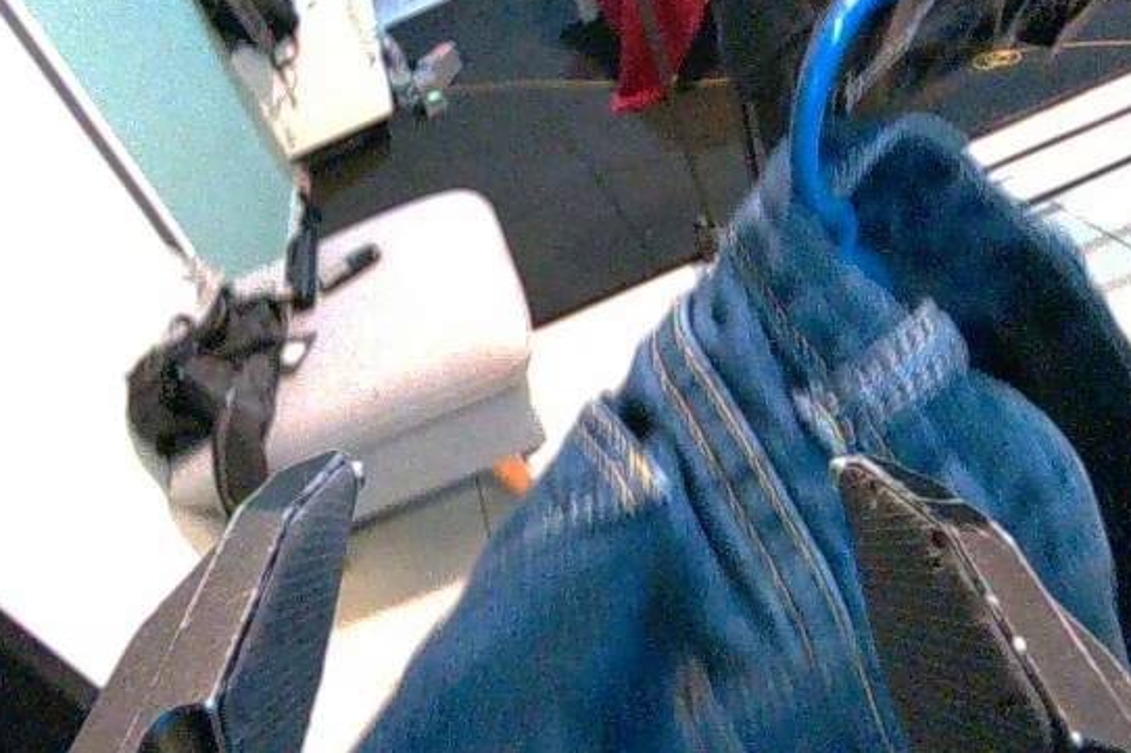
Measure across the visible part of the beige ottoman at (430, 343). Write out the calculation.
Physical size ≈ 36.5 cm
Edge pixels: (278, 403), (524, 307)
Size in pixels = √((524 − 278)² + (403 − 307)²) = 264 px
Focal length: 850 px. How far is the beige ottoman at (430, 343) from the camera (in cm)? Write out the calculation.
Distance = focal length × physical size / size in pixels = 850 × 36.5 / 264 = 117.5 cm
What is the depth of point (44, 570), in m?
0.895
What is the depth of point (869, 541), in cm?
10.6
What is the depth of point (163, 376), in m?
1.115
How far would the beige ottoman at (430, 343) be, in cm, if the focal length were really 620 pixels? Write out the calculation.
Distance = focal length × physical size / size in pixels = 620 × 36.5 / 264 = 85.7 cm
